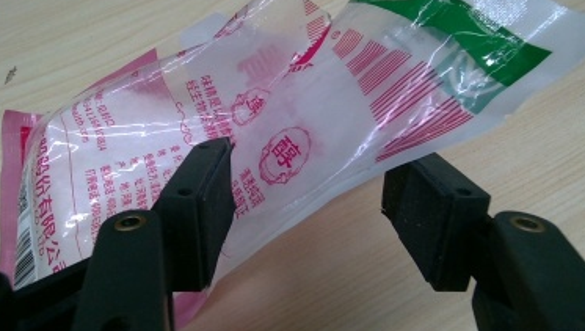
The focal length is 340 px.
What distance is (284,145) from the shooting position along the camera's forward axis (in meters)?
0.113

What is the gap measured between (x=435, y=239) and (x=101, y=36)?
25.7 cm

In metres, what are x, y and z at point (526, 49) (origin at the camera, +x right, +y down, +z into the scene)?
(0.059, -0.029, 0.086)

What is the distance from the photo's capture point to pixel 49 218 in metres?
0.115

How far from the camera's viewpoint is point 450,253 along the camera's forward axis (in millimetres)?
79

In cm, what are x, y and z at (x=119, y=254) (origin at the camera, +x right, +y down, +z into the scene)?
(-3.2, 1.6, 6.2)

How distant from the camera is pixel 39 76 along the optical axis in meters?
0.223

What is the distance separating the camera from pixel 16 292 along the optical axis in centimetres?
6.1

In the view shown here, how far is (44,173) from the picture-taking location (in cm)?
12.8

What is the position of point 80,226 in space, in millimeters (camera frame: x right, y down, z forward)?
(-71, 20, 111)

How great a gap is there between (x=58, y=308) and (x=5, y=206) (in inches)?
5.82

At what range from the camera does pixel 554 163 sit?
6.36 inches

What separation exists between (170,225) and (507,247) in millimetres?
68

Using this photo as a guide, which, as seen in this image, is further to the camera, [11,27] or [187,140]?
[11,27]

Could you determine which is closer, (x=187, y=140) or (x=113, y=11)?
(x=187, y=140)

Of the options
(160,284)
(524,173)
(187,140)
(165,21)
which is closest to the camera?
(160,284)

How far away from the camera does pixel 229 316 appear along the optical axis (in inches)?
5.46

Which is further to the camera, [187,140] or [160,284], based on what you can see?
[187,140]

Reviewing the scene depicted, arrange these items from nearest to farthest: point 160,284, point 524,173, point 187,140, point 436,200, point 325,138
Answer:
point 160,284 < point 436,200 < point 325,138 < point 187,140 < point 524,173

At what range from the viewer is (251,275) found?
5.76 inches

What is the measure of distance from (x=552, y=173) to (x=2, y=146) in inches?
11.44

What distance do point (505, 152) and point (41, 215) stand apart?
203 mm

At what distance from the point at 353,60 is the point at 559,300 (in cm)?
8.0
